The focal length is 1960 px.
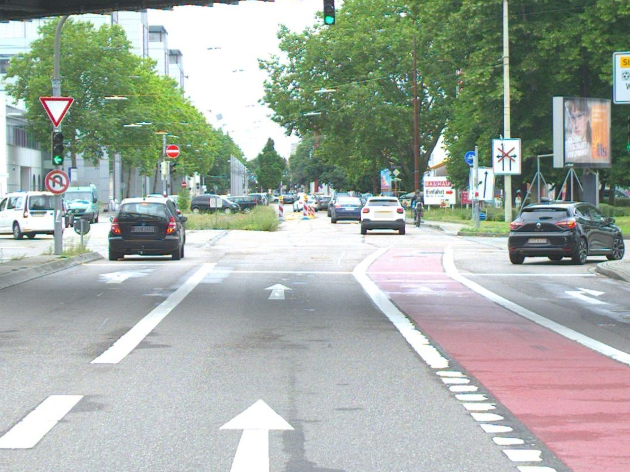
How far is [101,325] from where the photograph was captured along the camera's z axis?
23400mm

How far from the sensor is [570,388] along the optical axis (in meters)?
16.2

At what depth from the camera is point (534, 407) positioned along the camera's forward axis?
14665 mm

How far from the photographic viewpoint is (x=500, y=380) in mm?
16847

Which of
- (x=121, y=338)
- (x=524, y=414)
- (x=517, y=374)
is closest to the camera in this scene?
(x=524, y=414)

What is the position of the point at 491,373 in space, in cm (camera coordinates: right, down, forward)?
(158, 122, 1752)

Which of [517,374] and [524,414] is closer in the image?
[524,414]

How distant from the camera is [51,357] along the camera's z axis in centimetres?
1859

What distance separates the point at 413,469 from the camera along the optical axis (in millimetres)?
11298

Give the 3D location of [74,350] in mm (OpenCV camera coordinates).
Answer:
(-2395, 1133, 19495)

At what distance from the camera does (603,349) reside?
20.7 meters

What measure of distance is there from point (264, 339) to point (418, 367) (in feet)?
12.1

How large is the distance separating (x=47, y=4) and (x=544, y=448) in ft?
86.1

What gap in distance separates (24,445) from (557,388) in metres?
5.68

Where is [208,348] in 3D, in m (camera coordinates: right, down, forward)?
(-1.08, 1.13, 19.84)

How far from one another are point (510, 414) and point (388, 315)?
12.0 meters

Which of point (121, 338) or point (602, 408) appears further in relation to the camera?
point (121, 338)

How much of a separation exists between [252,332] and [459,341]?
7.92 feet

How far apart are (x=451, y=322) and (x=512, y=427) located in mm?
11634

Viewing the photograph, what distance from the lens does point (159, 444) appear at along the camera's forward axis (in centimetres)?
1239

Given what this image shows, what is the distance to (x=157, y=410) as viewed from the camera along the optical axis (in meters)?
14.3

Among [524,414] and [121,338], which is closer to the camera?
[524,414]

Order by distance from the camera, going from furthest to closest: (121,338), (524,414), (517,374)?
(121,338)
(517,374)
(524,414)
